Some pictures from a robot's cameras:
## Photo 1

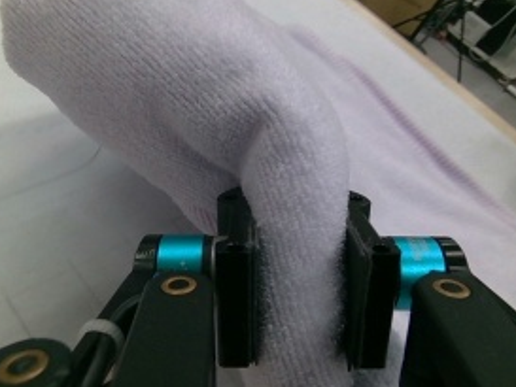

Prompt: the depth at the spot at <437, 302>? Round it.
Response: 7 cm

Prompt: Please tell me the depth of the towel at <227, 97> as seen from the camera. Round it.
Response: 9 cm

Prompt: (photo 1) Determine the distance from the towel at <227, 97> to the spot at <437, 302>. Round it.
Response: 6 cm

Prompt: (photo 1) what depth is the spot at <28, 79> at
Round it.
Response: 10 cm

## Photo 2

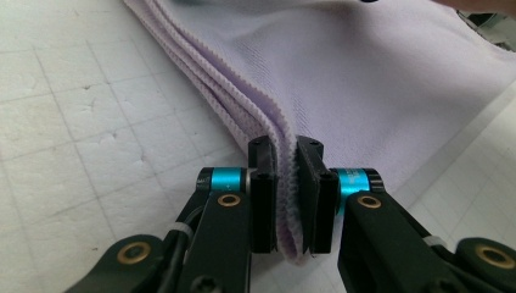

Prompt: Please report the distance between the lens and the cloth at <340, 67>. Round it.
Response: 18 cm

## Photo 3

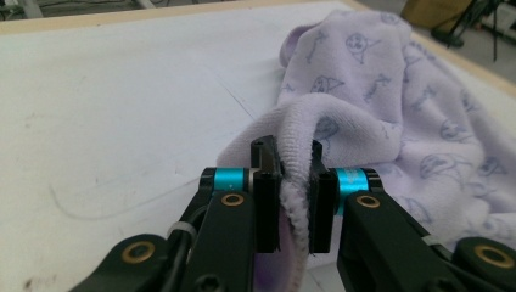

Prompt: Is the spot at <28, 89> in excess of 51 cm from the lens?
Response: no

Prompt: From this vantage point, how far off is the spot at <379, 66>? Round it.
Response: 20 cm

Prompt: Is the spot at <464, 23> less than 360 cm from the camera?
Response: yes

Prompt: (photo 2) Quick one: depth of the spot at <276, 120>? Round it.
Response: 10 cm

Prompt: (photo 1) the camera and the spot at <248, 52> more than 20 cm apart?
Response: no

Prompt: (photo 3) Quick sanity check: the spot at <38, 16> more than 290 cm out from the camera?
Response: no

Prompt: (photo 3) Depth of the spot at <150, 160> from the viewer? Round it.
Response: 18 cm

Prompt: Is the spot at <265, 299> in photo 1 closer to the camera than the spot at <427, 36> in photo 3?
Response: yes

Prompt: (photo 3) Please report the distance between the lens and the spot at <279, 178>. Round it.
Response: 8 cm

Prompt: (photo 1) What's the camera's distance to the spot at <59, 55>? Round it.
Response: 9 cm

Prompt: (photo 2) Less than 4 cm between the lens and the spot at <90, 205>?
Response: no

